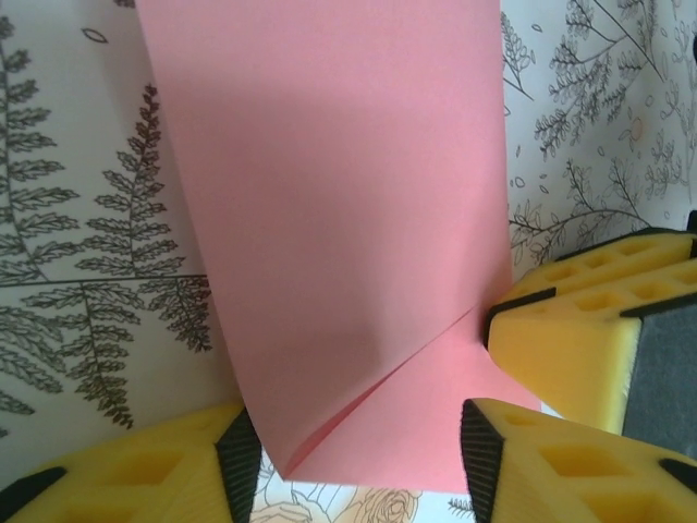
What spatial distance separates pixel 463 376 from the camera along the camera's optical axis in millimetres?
131

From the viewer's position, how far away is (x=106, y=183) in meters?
0.070

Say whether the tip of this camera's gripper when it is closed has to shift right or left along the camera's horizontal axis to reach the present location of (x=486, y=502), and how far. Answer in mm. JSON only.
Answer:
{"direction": "right", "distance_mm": 23}

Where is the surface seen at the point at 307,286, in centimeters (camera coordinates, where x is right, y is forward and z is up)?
(-1.0, 9.3, -0.5)

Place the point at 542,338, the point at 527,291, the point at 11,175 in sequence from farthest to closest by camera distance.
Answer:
the point at 527,291, the point at 542,338, the point at 11,175

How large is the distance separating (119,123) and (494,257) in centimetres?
10.5

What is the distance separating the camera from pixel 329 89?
0.089m

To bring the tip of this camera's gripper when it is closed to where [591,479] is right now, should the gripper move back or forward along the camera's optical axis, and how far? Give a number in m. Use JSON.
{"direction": "back", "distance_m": 0.035}

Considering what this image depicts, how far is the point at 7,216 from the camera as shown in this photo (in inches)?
2.52

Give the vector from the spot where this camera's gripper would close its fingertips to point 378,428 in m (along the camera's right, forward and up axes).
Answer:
(0.005, 0.020, -0.010)

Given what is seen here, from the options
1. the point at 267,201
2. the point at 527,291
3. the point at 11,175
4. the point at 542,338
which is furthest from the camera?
the point at 527,291

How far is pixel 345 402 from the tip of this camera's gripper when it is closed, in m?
0.012

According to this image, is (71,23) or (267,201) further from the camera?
(267,201)

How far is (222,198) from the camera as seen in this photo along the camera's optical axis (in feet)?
0.264

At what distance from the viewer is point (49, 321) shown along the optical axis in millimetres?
70

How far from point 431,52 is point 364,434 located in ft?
0.321

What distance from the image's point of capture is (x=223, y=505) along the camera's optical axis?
0.232ft

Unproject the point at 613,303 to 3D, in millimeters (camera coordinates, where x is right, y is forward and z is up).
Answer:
(67, 107, -11)

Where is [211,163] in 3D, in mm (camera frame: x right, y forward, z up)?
(-26, 78, 18)

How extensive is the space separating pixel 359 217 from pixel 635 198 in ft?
0.484

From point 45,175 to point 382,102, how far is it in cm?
6.8

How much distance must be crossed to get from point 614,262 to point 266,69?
0.374 feet

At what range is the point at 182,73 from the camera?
0.073m

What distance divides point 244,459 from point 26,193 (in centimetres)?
6.0

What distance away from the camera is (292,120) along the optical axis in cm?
8.5

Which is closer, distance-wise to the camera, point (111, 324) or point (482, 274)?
point (111, 324)
